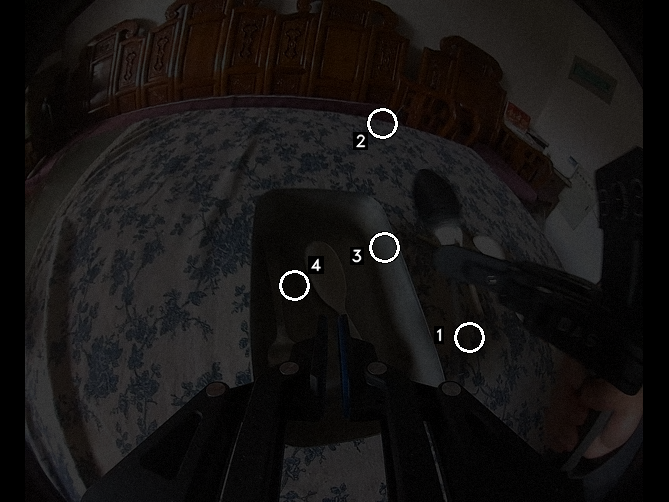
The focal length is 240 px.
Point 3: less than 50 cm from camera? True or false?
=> true
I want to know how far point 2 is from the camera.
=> about 56.0 cm
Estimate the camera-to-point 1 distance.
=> about 22.3 cm
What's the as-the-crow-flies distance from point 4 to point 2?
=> about 55.5 cm
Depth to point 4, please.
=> about 21.7 cm
